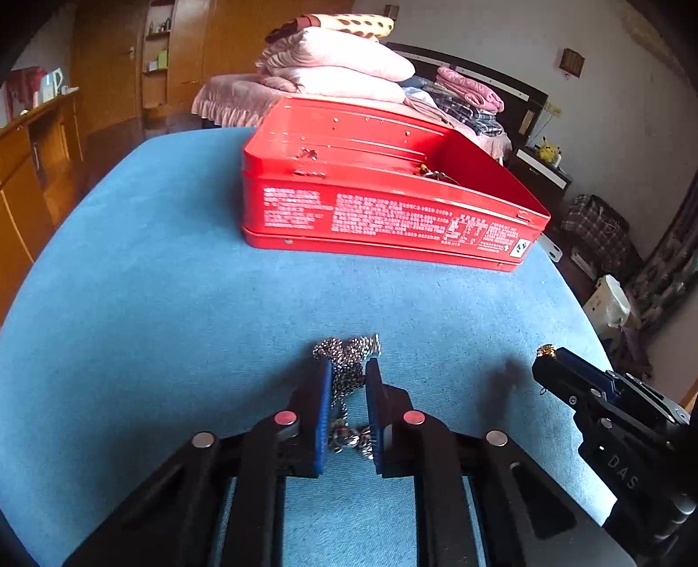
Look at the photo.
What's the depth of the surface at (x=446, y=439) in this frame?
6.1 cm
Let me know how far beyond the surface at (x=250, y=442) the surface at (x=154, y=160) sits along the viewing direction.
19.4 cm
If I'm looking through this camera, how far away is the surface at (x=519, y=254)?
20.7 cm
If I'm looking through this camera, how far away is the surface at (x=476, y=266)?
21.3 cm
Is the surface at (x=210, y=172) nearer to the point the photo was taken from than the surface at (x=556, y=437)?
no
How far off is the surface at (x=556, y=437) from the surface at (x=446, y=439)?
13.8 cm
How far is it from the surface at (x=154, y=160) over to the surface at (x=250, y=442)?
35.5 cm
